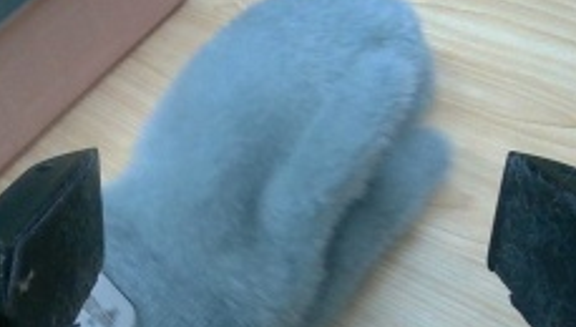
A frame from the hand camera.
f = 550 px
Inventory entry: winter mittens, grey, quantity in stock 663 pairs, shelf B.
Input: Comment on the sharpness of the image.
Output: Soft and somewhat blurry
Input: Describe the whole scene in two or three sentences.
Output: Soft grey-blue mittens fill the middle of the view, resting on a pale surface with a wood grain. Dark gripper jaws come in from the left and right edges, and a brownish-pink, straight-edged object crosses the top left corner. Part of a pale, rounded tag-like item shows at the bottom left.
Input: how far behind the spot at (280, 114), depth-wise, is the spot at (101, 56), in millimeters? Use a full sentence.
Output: The depth gap between the spot at (280, 114) and the farther spot at (101, 56) is 99 mm.
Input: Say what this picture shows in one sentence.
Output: A fuzzy grey-blue mitten, with what looks like another one beneath it, lies on a light wood-grain surface between two dark gripper jaws.
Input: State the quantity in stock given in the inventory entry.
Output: 663 pairs
